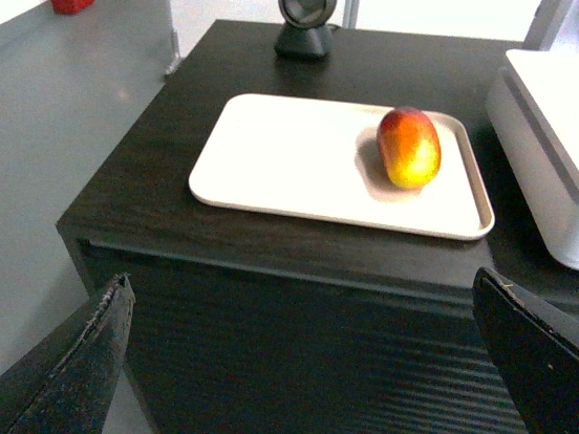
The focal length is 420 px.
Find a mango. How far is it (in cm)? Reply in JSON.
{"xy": [409, 146], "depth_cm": 42.2}
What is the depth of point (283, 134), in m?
0.522
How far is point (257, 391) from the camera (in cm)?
51.6
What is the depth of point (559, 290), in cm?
35.2
